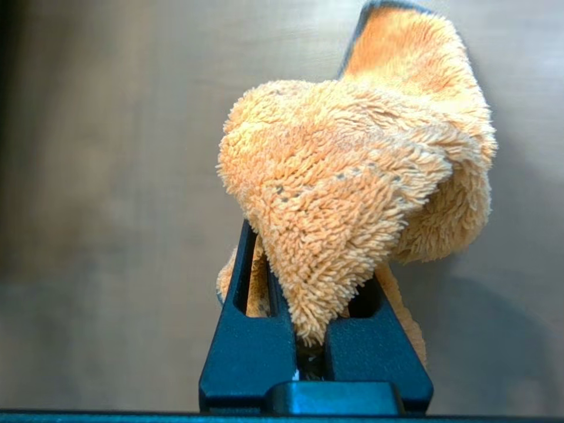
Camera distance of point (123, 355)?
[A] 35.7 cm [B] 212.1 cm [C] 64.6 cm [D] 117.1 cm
A
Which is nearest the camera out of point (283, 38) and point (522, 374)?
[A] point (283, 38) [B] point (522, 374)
B
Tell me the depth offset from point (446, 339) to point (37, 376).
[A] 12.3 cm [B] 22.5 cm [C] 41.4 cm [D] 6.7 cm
B
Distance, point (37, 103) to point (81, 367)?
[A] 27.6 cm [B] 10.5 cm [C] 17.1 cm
A
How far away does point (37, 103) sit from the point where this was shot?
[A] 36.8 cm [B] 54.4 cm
A
